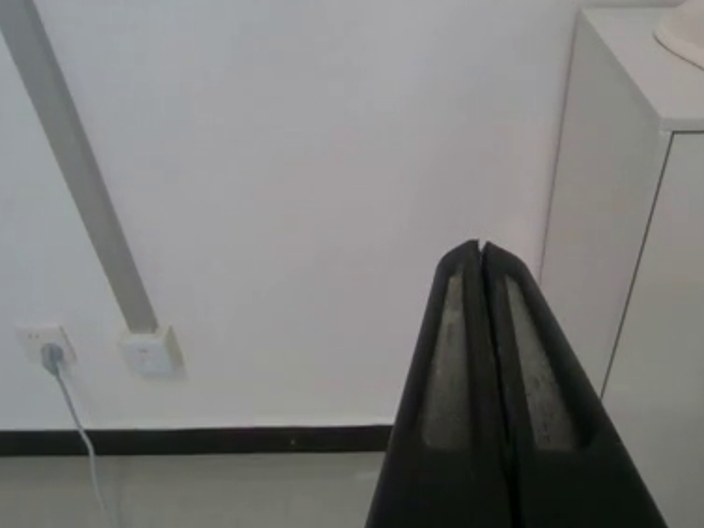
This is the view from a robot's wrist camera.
- viewer distance to the surface at x=359, y=314 (centimeters): 87
- the surface at x=572, y=189 camera range (centimeters): 62
- the surface at x=71, y=208 observed depth (centimeters): 79
